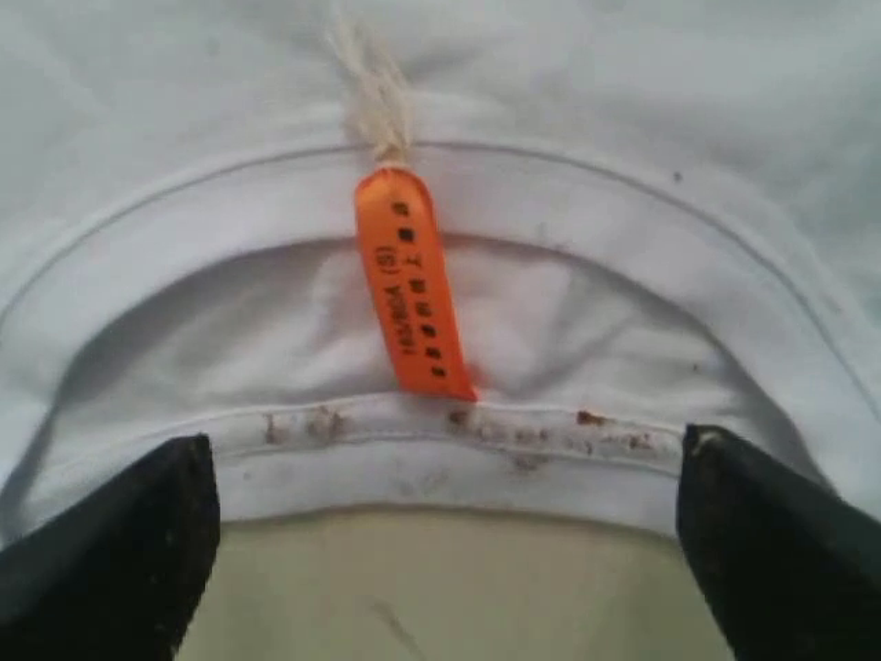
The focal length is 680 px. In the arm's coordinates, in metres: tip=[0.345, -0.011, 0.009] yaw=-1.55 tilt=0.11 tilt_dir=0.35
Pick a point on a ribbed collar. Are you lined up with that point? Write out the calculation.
Ribbed collar: at (454, 446)
Going straight down, the gripper lands at: (448, 431)
Offset right in the image ≈ 0.001 m
Offset up in the image ≈ -0.004 m
Image right, in the arm's axes = (cos(yaw), sin(yaw)) = (cos(-1.55), sin(-1.55)) = (0.021, -1.000)
Image up, in the arm's axes = (-sin(yaw), cos(yaw)) = (1.000, 0.021)
Move = offset right · image right + offset up · image up = 0.001 · (0.021, -1.000) + (-0.004) · (1.000, 0.021) = (-0.004, -0.001) m
New position = tip + move = (0.345, -0.011) + (-0.004, -0.001) = (0.341, -0.012) m
Length of the move = √((-0.004)² + (-0.001)²) = 0.004 m
Lined up (within 0.02 m)? 0.004 < 0.02, so yes
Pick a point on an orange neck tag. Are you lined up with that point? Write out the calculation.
Orange neck tag: at (409, 285)
Going straight down, the gripper lands at: (448, 431)
Offset right in the image ≈ -0.007 m
Offset up in the image ≈ 0.033 m
Image right, in the arm's axes = (cos(yaw), sin(yaw)) = (cos(-1.55), sin(-1.55)) = (0.021, -1.000)
Image up, in the arm's axes = (-sin(yaw), cos(yaw)) = (1.000, 0.021)
Move = offset right · image right + offset up · image up = -0.007 · (0.021, -1.000) + 0.033 · (1.000, 0.021) = (0.033, 0.008) m
New position = tip + move = (0.345, -0.011) + (0.033, 0.008) = (0.378, -0.003) m
Length of the move = √(0.033² + 0.008²) = 0.034 m
Lined up (within 0.02 m)? 0.034 ≥ 0.02, so no
